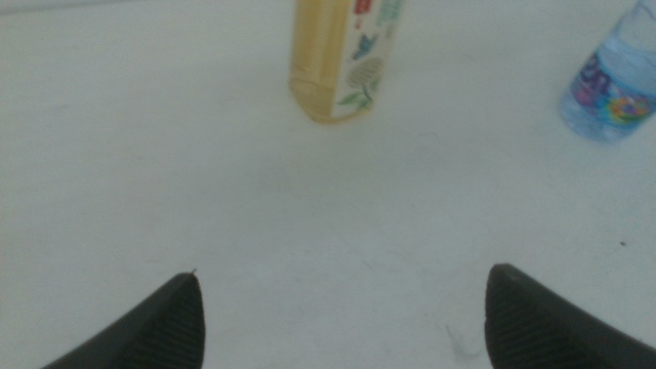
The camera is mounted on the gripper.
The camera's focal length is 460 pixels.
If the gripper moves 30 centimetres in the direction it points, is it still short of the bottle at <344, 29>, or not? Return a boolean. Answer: False
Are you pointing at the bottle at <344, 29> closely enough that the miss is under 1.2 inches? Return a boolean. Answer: False
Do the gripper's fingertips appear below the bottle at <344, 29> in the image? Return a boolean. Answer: True
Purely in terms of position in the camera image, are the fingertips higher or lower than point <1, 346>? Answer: Higher
